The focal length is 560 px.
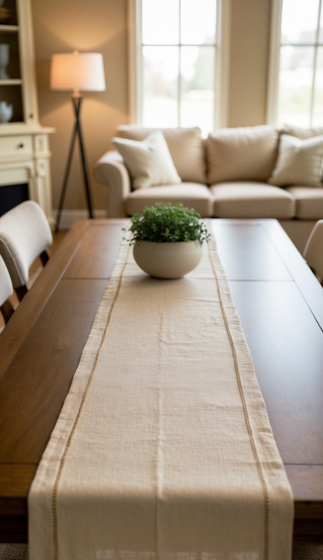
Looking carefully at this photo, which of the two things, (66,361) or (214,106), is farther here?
(214,106)

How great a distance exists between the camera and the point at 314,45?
16.7 ft

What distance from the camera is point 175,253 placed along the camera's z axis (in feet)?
5.53

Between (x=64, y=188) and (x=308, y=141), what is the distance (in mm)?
2206

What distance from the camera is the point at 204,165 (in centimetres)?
485

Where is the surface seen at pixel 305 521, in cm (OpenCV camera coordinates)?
(22, 36, 85)

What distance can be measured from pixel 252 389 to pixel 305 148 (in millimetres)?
3700

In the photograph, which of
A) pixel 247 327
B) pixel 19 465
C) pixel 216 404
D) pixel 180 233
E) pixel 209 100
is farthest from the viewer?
pixel 209 100

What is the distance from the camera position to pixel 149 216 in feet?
5.63

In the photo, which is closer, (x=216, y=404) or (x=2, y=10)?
(x=216, y=404)

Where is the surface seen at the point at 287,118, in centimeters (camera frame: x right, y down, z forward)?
(118, -153, 530)

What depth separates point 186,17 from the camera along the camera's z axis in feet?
16.8

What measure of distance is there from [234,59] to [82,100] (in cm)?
144

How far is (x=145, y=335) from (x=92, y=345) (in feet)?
0.46

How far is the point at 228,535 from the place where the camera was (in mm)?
822

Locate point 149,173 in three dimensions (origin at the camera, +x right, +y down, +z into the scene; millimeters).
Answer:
(-90, -832, 4375)

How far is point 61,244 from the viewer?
7.24ft

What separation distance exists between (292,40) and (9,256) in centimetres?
423

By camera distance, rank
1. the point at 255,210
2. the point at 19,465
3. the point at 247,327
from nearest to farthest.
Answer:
the point at 19,465
the point at 247,327
the point at 255,210

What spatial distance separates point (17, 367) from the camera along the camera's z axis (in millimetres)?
1211

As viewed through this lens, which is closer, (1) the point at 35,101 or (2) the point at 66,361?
(2) the point at 66,361

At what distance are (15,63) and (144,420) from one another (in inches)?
171

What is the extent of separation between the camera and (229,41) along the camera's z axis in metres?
5.03
